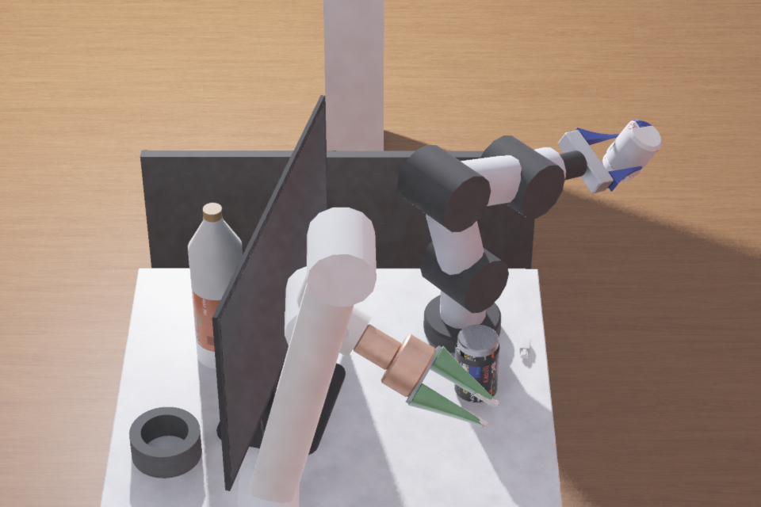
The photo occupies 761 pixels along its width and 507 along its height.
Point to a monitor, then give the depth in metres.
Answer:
(262,303), 2.748 metres

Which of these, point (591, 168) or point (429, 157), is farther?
point (591, 168)

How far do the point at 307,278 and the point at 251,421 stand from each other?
540mm

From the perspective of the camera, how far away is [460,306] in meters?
3.06

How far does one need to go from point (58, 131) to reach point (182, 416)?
213.5 cm

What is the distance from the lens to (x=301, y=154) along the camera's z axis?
9.318 feet

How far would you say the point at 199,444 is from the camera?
2.88m

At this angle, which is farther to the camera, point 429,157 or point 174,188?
point 174,188

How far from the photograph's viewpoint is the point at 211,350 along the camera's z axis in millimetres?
3038

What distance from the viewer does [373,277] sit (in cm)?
231.9

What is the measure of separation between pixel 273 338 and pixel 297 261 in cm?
14.6

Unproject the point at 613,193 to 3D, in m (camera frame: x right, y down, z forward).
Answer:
(0.601, -0.154, 4.679)

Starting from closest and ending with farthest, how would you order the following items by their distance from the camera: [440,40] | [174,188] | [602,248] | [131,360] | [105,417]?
[131,360], [174,188], [105,417], [602,248], [440,40]

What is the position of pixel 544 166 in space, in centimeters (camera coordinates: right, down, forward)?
(27.0, -14.3, 298.8)

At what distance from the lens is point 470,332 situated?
296.0cm

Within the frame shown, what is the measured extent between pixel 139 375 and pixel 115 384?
3.587ft

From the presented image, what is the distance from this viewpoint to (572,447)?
397.3cm

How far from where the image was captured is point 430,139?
4863 mm
